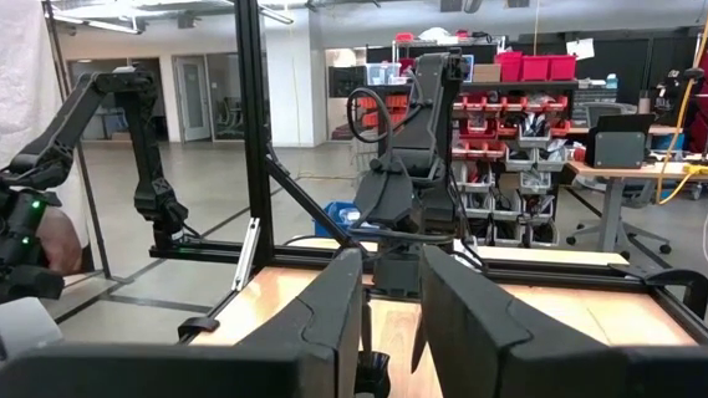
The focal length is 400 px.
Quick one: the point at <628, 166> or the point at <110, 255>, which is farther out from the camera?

point at <110, 255>

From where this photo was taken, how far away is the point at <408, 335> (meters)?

0.61

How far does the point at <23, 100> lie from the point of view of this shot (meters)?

2.30

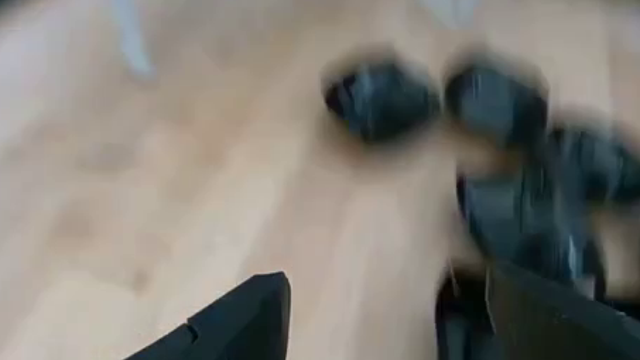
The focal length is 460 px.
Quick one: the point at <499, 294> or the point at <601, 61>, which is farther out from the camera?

point at <601, 61>

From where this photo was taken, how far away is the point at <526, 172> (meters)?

0.32

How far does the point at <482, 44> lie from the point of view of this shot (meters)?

0.45

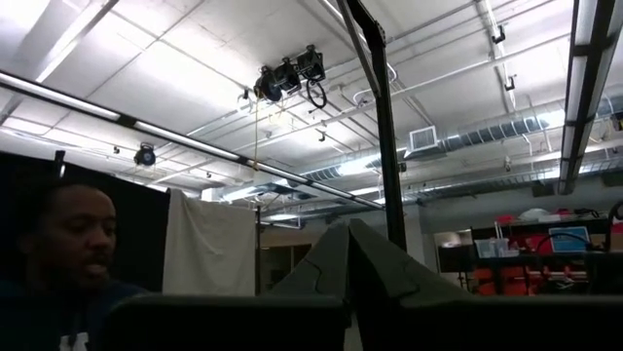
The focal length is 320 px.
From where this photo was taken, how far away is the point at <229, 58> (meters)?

2.86

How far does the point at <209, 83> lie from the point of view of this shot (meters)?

3.11

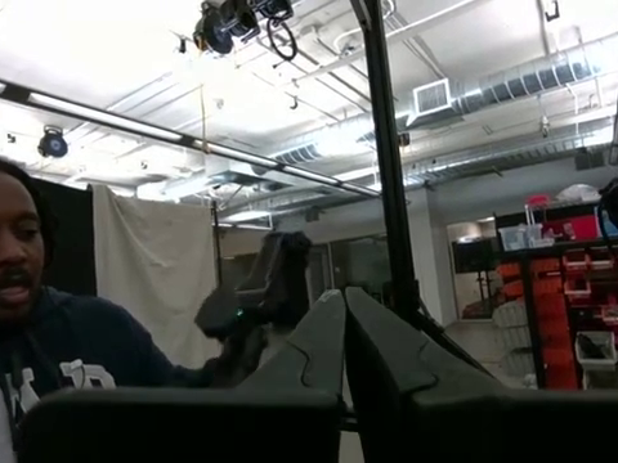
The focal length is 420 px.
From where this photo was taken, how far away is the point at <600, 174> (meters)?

4.69

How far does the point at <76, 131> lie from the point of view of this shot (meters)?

3.74

